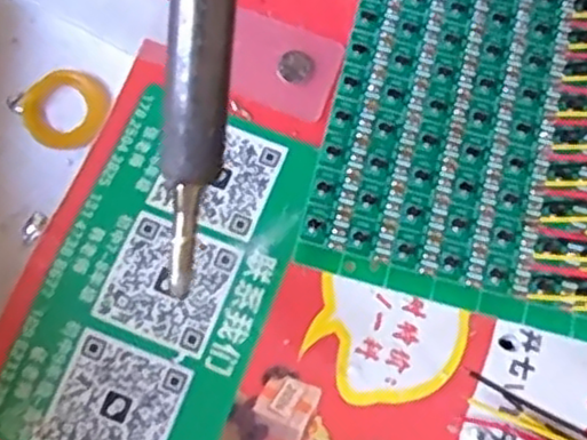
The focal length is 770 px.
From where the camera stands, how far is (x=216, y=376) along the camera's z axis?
15.6cm

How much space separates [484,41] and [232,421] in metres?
0.102

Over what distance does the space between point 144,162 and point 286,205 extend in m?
0.032

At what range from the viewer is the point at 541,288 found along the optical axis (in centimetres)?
16.5

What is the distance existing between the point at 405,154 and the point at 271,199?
3.1 centimetres

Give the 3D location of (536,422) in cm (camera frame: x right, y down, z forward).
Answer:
(4.8, 4.0, 15.6)

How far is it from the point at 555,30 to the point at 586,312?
2.58 inches

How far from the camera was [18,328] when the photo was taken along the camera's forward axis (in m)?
0.153

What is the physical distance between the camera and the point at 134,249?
15.9 cm

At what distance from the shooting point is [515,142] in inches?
6.80

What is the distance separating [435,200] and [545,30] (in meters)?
0.050

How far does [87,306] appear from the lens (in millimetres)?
155

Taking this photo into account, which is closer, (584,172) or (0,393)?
(0,393)

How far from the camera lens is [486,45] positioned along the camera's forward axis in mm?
178

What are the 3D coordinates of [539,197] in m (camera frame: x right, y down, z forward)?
(0.054, -0.005, 0.169)

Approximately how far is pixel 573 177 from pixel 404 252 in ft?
0.137

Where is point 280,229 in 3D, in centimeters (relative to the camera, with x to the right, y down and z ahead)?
(-0.3, 0.2, 16.4)

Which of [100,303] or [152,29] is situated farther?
[152,29]

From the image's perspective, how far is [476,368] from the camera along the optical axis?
0.526 ft

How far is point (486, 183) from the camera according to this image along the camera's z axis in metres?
0.170
